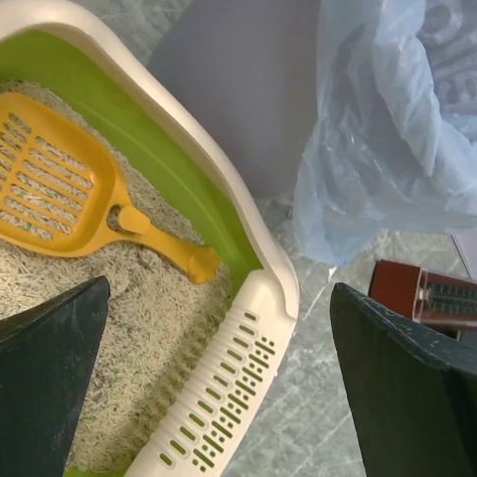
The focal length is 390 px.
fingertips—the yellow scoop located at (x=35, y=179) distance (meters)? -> 0.233
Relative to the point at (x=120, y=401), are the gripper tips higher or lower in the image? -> higher
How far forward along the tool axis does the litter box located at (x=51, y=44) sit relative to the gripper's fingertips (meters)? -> 0.177
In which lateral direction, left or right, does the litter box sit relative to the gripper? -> left
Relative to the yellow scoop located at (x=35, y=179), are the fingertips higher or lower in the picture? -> lower
